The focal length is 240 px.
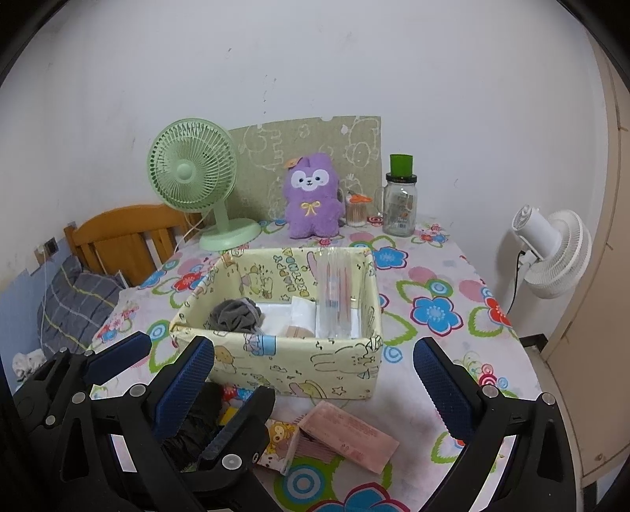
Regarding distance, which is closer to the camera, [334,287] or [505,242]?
[334,287]

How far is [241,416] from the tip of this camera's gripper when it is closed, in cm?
6.1

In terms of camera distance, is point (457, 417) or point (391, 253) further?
point (391, 253)

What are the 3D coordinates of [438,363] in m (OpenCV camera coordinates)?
(0.051, 0.038, 0.083)

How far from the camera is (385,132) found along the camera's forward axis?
1.763ft

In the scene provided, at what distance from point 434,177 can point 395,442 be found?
63.9cm

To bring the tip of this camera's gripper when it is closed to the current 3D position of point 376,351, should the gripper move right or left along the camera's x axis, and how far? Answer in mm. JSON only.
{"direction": "right", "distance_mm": 47}

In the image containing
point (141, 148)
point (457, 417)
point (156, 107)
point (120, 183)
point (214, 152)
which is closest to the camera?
point (457, 417)

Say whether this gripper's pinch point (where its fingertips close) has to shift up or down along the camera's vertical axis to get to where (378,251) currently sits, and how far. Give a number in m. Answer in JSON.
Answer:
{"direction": "up", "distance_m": 0.073}

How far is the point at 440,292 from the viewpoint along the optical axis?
356 mm

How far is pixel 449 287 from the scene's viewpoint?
0.363 metres

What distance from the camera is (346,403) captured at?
22.1 cm

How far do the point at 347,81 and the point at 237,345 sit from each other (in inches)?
24.84

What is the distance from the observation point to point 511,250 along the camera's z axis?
2.121ft

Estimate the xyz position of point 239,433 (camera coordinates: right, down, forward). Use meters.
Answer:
(-0.027, 0.061, 0.072)

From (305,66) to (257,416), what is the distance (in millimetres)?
692

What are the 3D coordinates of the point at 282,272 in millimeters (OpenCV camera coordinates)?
(-41, 4, 319)

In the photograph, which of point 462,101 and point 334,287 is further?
point 462,101

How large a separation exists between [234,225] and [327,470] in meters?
0.607

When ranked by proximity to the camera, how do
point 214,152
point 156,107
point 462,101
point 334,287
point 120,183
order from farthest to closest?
point 120,183 → point 156,107 → point 462,101 → point 214,152 → point 334,287

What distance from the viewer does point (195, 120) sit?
1.234ft

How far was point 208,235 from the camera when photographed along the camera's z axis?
1.969 feet

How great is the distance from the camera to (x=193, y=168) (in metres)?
0.414

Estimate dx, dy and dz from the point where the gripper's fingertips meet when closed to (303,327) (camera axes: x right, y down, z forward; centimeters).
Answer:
(-1.2, 3.2, 15.3)

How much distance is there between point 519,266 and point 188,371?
786 mm

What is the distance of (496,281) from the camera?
720mm

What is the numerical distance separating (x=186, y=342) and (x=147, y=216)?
28.72 inches
